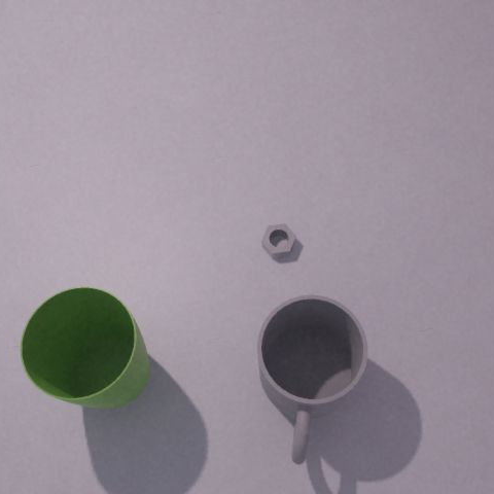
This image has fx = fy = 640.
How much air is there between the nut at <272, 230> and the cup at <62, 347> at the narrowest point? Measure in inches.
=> 5.1
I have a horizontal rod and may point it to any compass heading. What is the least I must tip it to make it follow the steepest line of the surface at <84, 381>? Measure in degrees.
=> 1
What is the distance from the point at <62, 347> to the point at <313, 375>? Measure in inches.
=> 7.6
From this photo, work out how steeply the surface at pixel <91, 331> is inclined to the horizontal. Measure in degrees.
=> 82
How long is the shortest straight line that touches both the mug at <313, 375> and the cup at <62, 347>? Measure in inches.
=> 3.1
